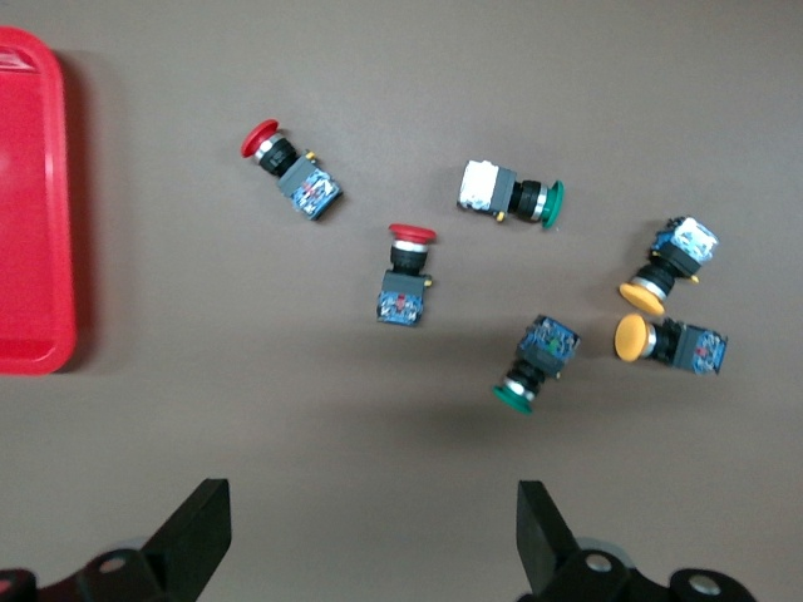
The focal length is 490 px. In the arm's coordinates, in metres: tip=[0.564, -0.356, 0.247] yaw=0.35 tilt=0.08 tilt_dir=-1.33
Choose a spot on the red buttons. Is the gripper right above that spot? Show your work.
Red buttons: at (290, 169)
Spot straight below the gripper: (395, 330)
Error right in the picture ≈ -0.077 m
Error up in the picture ≈ 0.131 m
Picture right, in the arm's axes = (cos(yaw), sin(yaw)) = (cos(0.35), sin(0.35)) = (0.939, 0.343)
Picture up, in the arm's axes = (-sin(yaw), cos(yaw)) = (-0.343, 0.939)
Move = error right × picture right + error up × picture up = -0.077 × (0.939, 0.343) + 0.131 × (-0.343, 0.939) = (-0.117, 0.097) m
New position = tip + move = (0.564, -0.356) + (-0.117, 0.097) = (0.447, -0.259) m
Distance to move = √((-0.117)² + 0.097²) = 0.152 m
Lined up (within 0.02 m)? 0.152 ≥ 0.02, so no
